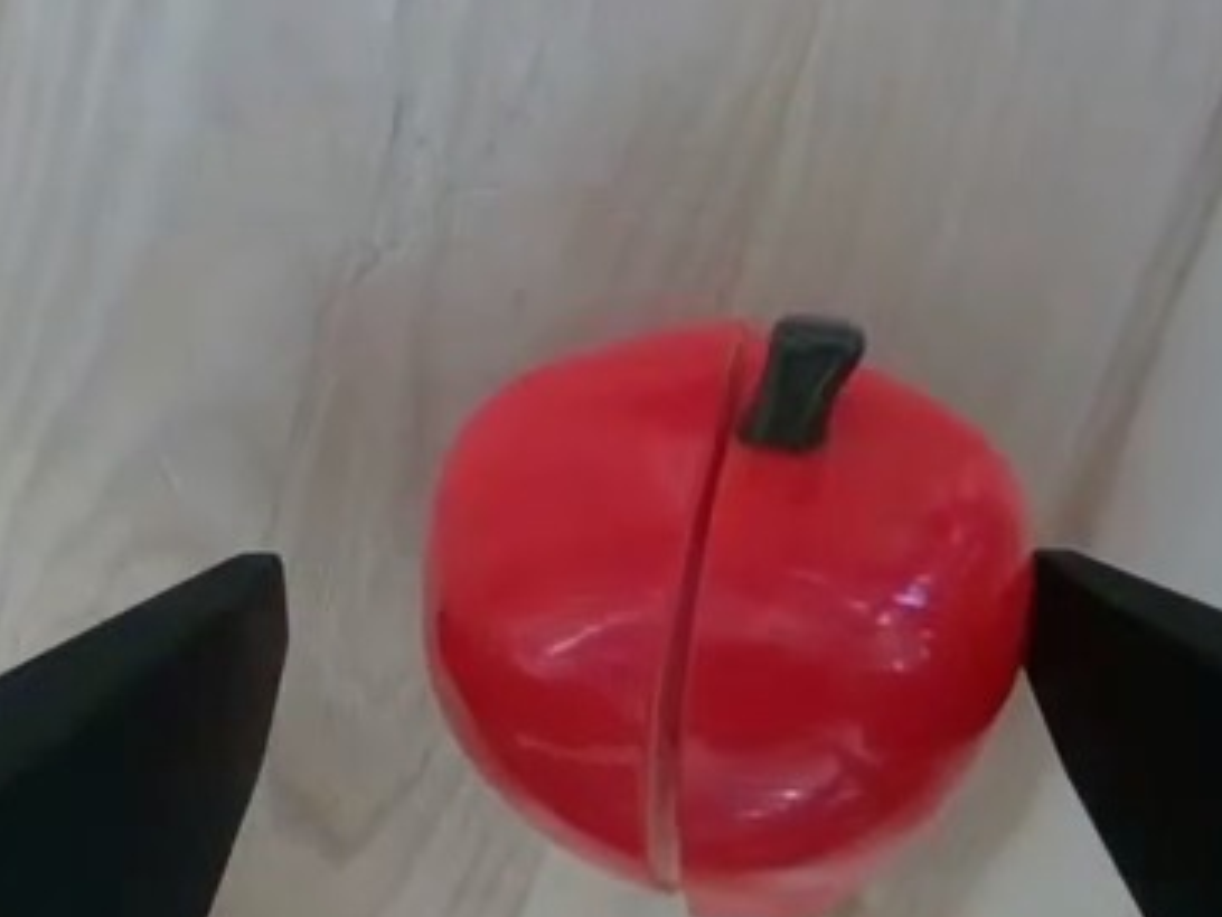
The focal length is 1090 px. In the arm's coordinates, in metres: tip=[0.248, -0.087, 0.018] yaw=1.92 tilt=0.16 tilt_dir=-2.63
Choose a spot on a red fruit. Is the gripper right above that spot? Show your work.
Red fruit: at (730, 549)
Going straight down, the gripper lands at: (663, 609)
Gap right in the picture: about 0.004 m
Gap up in the picture: about 0.013 m
Picture right, in the arm's axes = (cos(yaw), sin(yaw)) = (cos(1.92), sin(1.92)) = (-0.342, 0.940)
Picture up, in the arm's axes = (-sin(yaw), cos(yaw)) = (-0.940, -0.342)
Move = gap right * picture right + gap up * picture up = 0.004 * (-0.342, 0.940) + 0.013 * (-0.940, -0.342) = (-0.014, -0.001) m
New position = tip + move = (0.248, -0.087) + (-0.014, -0.001) = (0.234, -0.088) m
Distance to move = sqrt((-0.014)^2 + (-0.001)^2) = 0.014 m
Lined up (within 0.02 m)? 0.014 < 0.02, so yes
